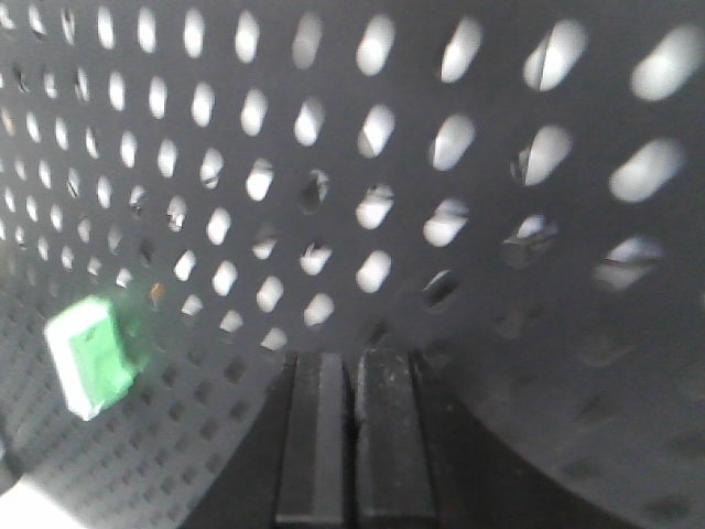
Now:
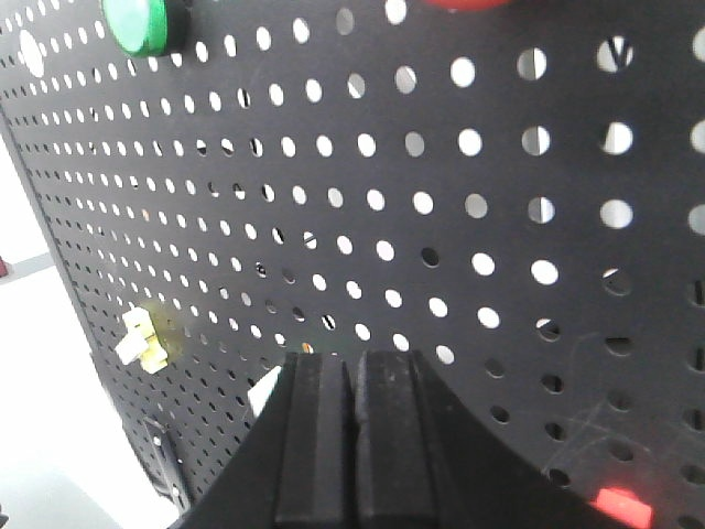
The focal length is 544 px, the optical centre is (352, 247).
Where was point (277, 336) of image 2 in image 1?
[90, 270]
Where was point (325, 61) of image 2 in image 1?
out of view
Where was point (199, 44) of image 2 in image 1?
out of view
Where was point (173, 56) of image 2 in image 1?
out of view
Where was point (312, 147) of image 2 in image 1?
[131, 37]
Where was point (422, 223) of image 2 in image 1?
[249, 145]
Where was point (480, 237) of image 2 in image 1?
[310, 168]
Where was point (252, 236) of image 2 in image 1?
[64, 145]
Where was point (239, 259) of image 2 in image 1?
[48, 173]
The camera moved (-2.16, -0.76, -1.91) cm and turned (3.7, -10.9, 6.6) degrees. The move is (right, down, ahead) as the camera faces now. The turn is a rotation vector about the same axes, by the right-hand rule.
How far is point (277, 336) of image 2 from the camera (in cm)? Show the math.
In image 1: (90, 270)
Lens distortion: small
With the camera's turn undone = (90, 270) rotated by (-3.7, 10.9, -6.6) degrees = (213, 325)
Disparity in x = 213 − 277 = -64 px
Pixels from centre = 213 − 352 = -139 px
Depth = (focal length × move right − pixels from centre × move ahead) ÷ disparity = (544 × (-2.16) − (-139) × (-1.91)) ÷ (-64) = (-1175.04 − 265.49) ÷ (-64) = -1440.53 ÷ (-64) = 22.5 cm
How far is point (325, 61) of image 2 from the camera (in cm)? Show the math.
In image 1: out of view, so can't triangulate
Estimated depth ≈ 15.6 cm
